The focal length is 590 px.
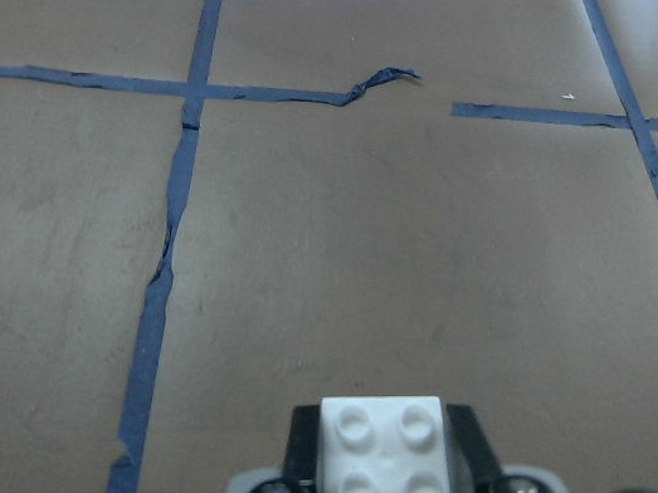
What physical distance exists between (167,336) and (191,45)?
170mm

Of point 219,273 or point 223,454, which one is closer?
point 223,454

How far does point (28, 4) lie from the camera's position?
0.326m

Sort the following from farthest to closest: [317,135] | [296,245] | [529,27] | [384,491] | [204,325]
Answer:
1. [529,27]
2. [317,135]
3. [296,245]
4. [204,325]
5. [384,491]

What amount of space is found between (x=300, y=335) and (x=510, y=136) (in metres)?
0.158

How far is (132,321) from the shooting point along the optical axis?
234 mm

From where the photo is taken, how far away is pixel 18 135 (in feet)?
0.909

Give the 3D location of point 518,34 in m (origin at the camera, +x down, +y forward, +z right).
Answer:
(-0.129, 0.351, 0.116)

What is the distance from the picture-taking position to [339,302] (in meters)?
0.246

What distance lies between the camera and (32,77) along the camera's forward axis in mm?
296

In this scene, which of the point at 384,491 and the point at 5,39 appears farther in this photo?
the point at 5,39

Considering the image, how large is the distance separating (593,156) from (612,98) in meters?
0.050

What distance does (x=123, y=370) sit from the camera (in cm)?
22.3

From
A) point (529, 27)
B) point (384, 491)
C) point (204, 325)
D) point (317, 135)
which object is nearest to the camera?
point (384, 491)

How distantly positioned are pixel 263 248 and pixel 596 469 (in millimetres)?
158

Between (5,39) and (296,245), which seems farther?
(5,39)

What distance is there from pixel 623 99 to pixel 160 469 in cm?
30.4

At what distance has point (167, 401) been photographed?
21.9 cm

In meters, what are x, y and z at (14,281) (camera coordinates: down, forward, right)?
(0.014, 0.238, -0.127)

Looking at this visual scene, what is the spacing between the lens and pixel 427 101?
1.029 ft

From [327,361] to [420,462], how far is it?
8.9cm

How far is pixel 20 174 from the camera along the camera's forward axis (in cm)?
26.6

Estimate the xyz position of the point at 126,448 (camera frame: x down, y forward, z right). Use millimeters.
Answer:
(71, 209, -71)
